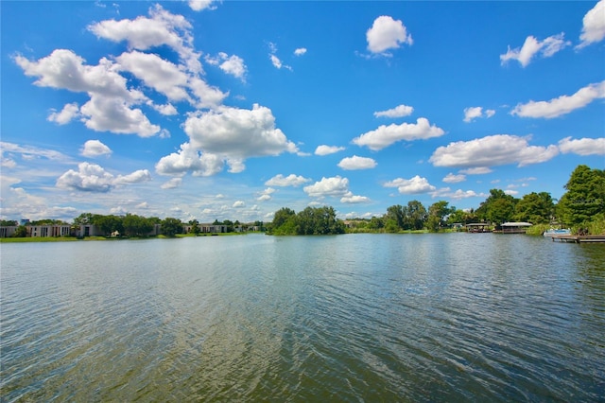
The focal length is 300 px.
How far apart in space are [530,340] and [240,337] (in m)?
10.6

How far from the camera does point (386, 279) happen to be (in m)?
22.7

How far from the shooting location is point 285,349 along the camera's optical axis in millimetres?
10531

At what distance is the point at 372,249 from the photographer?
5197cm

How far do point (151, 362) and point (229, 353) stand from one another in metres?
2.45

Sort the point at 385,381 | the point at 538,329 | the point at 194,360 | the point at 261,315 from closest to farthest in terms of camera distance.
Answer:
the point at 385,381
the point at 194,360
the point at 538,329
the point at 261,315

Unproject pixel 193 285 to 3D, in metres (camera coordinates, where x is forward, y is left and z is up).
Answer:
(22.75, 8.25, -6.32)

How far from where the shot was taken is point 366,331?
12016 millimetres

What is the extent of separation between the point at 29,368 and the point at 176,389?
222 inches

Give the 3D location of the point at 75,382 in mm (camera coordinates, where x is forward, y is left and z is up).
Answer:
(8758, 6612, -5265)

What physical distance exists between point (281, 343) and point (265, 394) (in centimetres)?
332

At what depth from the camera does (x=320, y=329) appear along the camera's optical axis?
12.4 metres

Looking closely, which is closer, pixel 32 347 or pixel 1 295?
pixel 32 347

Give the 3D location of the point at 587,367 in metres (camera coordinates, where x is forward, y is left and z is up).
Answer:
(8.69, -8.22, -4.79)

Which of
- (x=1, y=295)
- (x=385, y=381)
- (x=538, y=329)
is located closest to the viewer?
(x=385, y=381)

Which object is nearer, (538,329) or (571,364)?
(571,364)

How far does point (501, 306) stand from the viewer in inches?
588

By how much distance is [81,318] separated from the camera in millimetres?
14977

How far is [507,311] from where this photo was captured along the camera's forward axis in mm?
13977

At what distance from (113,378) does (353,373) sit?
7.03 m

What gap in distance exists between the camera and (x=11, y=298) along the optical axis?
19.6 m

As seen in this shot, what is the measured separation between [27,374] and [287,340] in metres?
8.26

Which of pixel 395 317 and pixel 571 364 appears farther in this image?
pixel 395 317
